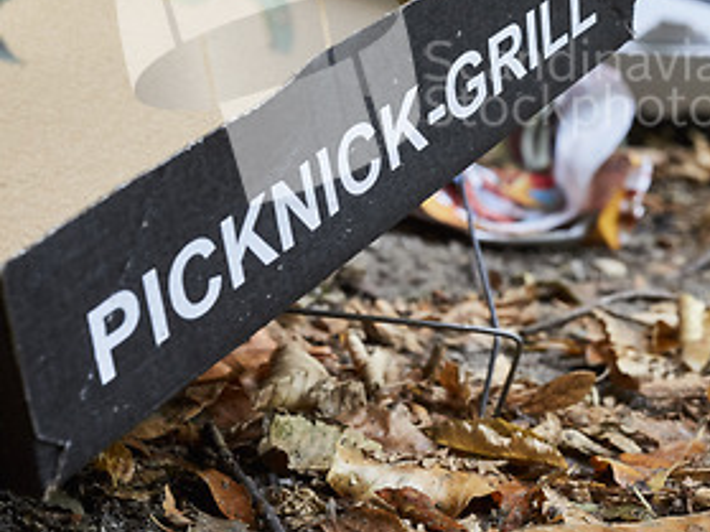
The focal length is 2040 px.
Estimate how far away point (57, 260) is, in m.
0.550
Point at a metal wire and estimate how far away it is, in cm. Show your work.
Location: (451, 324)
Edges: (299, 304), (522, 344)
Apparent span = √((522 - 299)² + (344 - 304)²) = 227 px
Actual span ≈ 8.2 cm
Distance = focal length × actual span / apparent span = 2040 × 8.2 / 227 = 73.7 cm
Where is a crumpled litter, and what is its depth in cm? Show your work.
Location: (556, 171)
Edges: (451, 227), (634, 115)
Apparent span = √((634 - 451)² + (227 - 115)²) = 215 px
Actual span ≈ 10.9 cm
Distance = focal length × actual span / apparent span = 2040 × 10.9 / 215 = 103.4 cm
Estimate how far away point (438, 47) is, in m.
0.639
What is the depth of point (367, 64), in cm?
62.0
